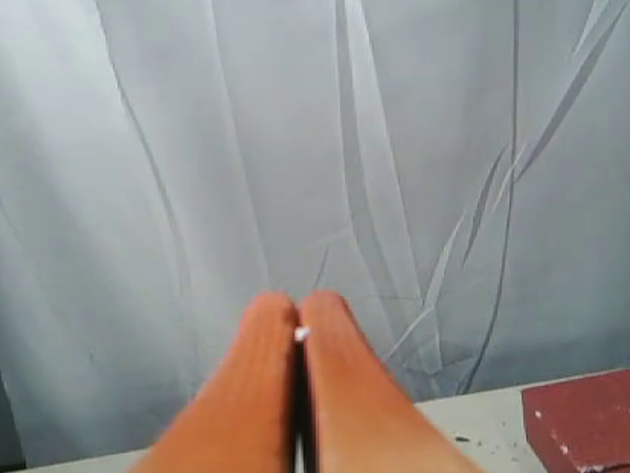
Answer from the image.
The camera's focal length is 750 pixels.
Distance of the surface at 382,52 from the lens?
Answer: 28 inches
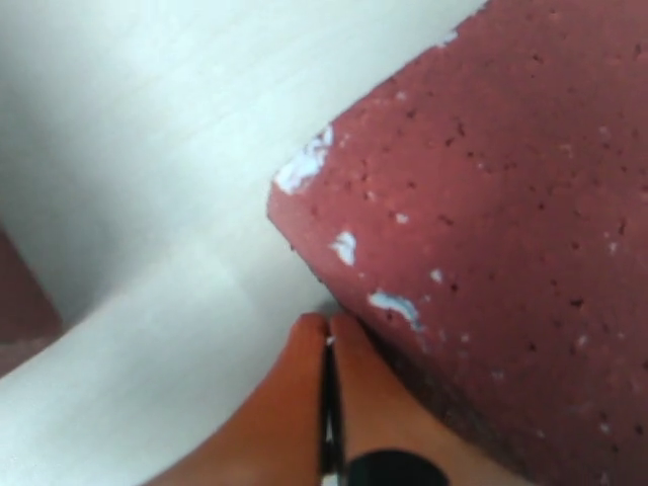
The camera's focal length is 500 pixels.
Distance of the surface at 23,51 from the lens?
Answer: 5 inches
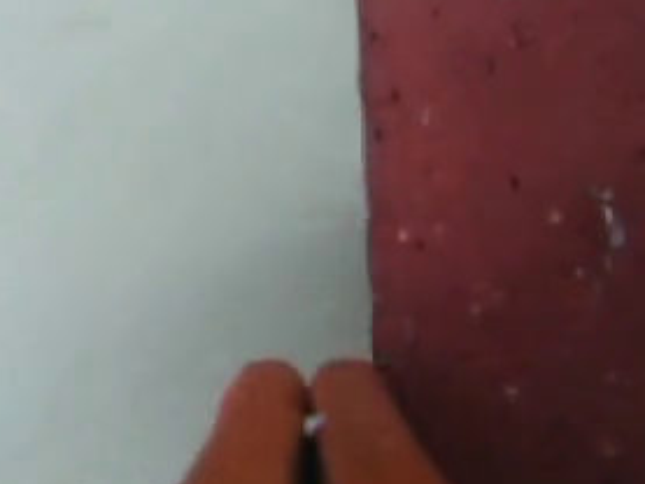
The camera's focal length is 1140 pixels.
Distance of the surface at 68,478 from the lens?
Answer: 8 inches
